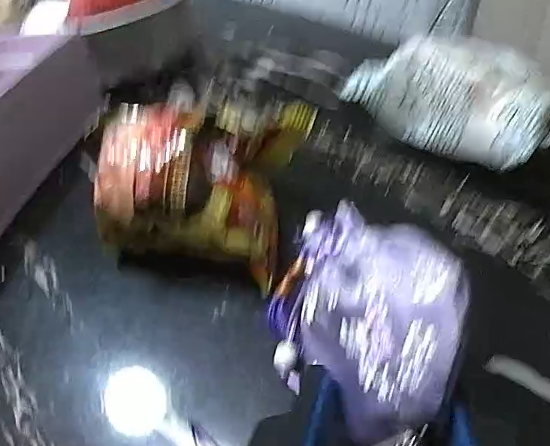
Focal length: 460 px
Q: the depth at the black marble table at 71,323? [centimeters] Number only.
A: 16.9
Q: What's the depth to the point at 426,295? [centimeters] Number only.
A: 9.6
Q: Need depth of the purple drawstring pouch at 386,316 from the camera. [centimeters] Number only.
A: 9.9
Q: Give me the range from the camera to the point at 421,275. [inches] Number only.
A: 3.9
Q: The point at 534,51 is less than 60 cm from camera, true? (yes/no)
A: No.
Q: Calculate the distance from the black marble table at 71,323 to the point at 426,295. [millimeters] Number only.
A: 139
